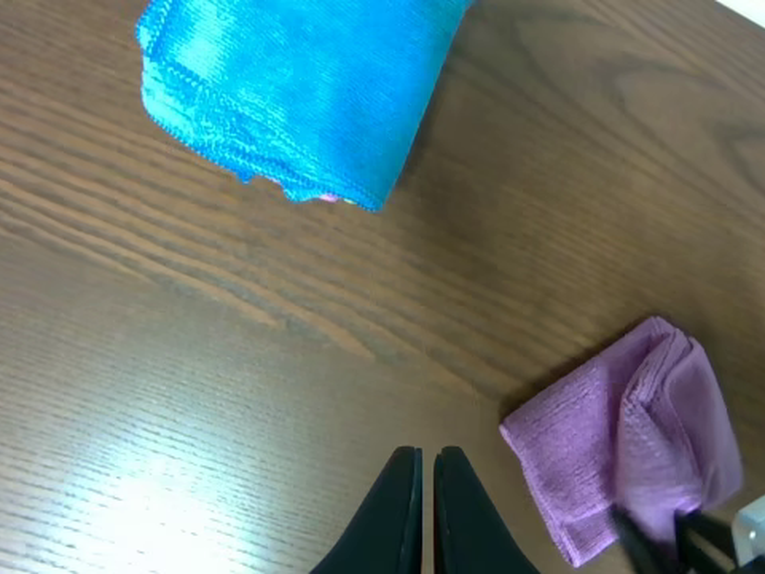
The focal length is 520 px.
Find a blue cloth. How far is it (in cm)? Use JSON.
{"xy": [287, 82], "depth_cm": 23.8}
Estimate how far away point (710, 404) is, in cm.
33.3
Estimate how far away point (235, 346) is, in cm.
31.1
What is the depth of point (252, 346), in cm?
31.3
